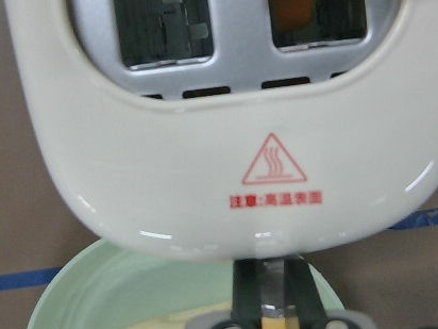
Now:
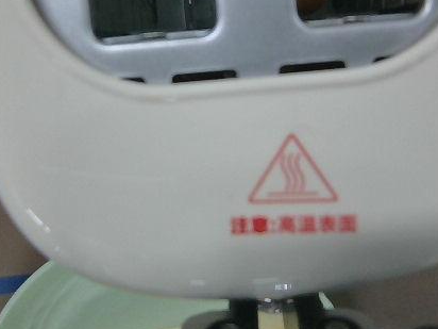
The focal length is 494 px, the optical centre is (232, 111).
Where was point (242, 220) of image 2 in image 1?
[238, 198]
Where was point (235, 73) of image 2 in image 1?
[229, 89]
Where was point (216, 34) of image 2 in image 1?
[214, 60]
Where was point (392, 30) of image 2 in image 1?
[343, 53]
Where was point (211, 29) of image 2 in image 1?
[209, 56]
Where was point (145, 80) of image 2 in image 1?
[162, 96]
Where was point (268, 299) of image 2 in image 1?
[261, 259]
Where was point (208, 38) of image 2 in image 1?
[208, 63]
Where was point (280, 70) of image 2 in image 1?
[262, 86]
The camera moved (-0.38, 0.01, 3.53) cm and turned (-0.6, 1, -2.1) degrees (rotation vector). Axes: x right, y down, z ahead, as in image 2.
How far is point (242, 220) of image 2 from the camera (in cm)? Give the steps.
In image 1: (238, 198)
Lens distortion: small
Corrected for the turn = (238, 198) rotated by (0.6, -1, 2.1) degrees = (226, 193)
Disparity in y = 193 - 220 = -27 px
Pixels from centre = 193 - 111 = 82 px
Depth = (focal length · move down - pixels from centre · move ahead) / disparity = (494 · 0.01 - 82 · 3.53) / (-27) = (4.94 - 289.46) / (-27) = -284.52 / (-27) = 10.5 cm
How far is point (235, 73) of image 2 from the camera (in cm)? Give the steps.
In image 1: (229, 89)
Lens distortion: small
Corrected for the turn = (229, 89) rotated by (0.6, -1, 2.1) degrees = (221, 84)
Disparity in x = 221 - 235 = -14 px
Pixels from centre = 221 - 232 = -11 px
Depth = (focal length · move right - pixels from centre · move ahead) / disparity = (494 · (-0.38) - (-11) · 3.53) / (-14) = (-187.72 - (-38.83)) / (-14) = -148.89 / (-14) = 10.6 cm
